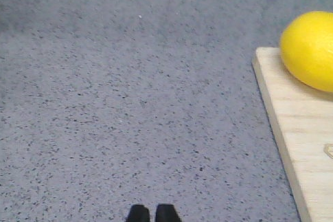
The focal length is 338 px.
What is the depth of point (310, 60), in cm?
30.7
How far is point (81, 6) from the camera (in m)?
0.433
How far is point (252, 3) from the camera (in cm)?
46.1
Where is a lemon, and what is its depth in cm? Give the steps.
Position in the image: (325, 50)
Edges: (325, 12), (325, 91)
Size in pixels = 91 - 12 = 79 px
Physical size: about 7.2 cm
Distance = focal length * physical size / size in pixels = 338 * 7.2 / 79 = 30.8 cm
